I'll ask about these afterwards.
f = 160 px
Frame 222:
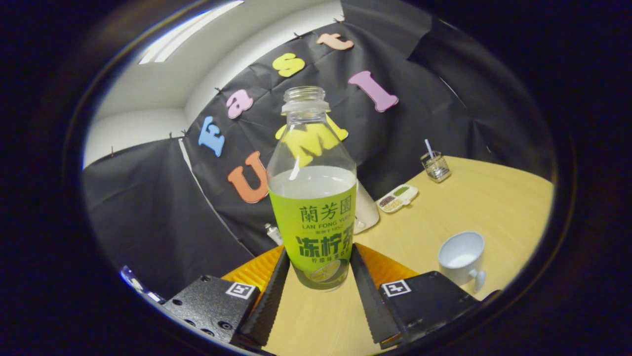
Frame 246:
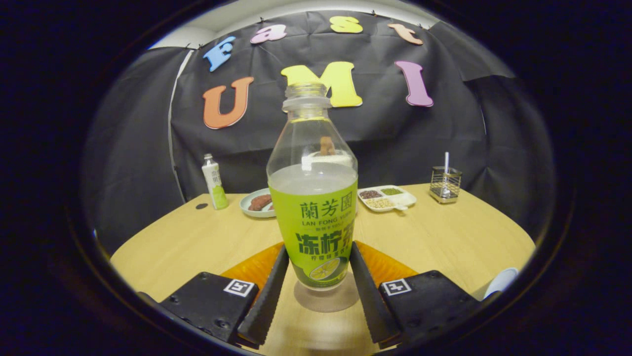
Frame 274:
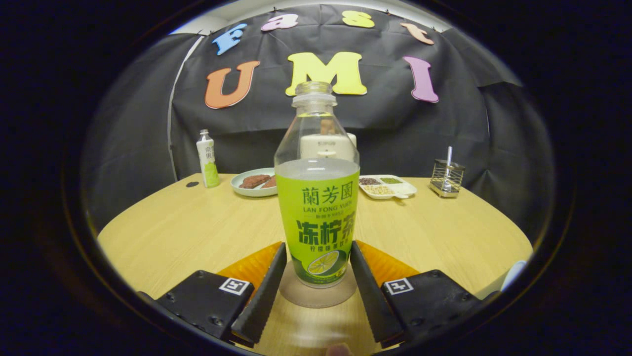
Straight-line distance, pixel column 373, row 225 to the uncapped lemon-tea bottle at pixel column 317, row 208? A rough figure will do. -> About 21cm
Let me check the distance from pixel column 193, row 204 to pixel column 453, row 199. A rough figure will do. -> About 72cm
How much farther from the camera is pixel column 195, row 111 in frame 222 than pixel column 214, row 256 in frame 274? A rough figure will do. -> 76cm
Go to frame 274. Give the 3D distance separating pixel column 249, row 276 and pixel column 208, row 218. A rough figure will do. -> About 26cm
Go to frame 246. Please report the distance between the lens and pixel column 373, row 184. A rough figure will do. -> About 65cm
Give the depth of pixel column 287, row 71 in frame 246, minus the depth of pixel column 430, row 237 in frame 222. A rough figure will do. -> 25cm
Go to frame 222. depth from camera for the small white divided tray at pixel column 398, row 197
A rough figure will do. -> About 54cm
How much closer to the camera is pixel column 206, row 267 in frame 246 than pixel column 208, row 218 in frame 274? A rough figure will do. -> 8cm
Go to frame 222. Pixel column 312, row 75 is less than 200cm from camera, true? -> Yes
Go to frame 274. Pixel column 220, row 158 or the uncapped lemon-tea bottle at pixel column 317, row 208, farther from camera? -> Pixel column 220, row 158
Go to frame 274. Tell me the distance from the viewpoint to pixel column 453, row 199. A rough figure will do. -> About 34cm
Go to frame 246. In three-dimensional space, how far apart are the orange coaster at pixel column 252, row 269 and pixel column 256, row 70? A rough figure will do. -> About 86cm
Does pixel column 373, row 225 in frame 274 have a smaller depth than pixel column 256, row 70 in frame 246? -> Yes
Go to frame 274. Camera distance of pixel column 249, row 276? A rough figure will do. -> About 8cm
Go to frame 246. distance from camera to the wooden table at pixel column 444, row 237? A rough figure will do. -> About 22cm
